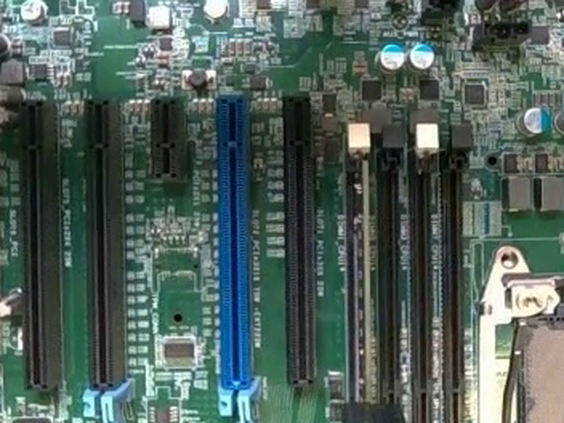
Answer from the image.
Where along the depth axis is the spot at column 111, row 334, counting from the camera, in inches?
Approximately 8.0 in.
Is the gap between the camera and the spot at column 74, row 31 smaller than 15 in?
yes
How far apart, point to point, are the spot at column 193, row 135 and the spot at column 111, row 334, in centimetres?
About 6.8 cm.
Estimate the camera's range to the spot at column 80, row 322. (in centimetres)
Roughly 20.8 cm from the viewpoint.
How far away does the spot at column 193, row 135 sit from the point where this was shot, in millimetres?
Roughly 205 mm from the viewpoint.
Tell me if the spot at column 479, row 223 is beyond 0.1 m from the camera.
yes
